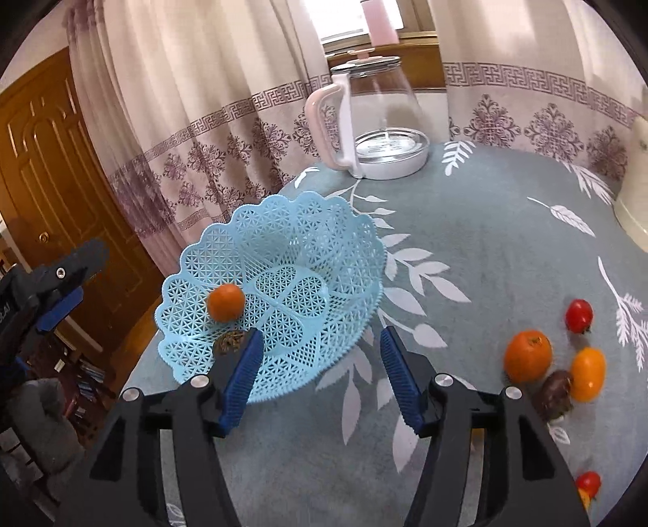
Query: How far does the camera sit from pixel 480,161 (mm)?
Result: Approximately 333 millimetres
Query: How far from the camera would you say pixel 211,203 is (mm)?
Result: Approximately 949 millimetres
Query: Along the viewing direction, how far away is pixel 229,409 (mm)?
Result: Approximately 67 millimetres
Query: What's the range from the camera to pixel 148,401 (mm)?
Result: Approximately 61 millimetres
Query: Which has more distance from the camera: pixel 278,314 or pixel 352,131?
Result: Pixel 352,131
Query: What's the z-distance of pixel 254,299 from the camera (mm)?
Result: Approximately 248 millimetres
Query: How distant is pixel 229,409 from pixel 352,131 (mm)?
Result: Approximately 362 millimetres
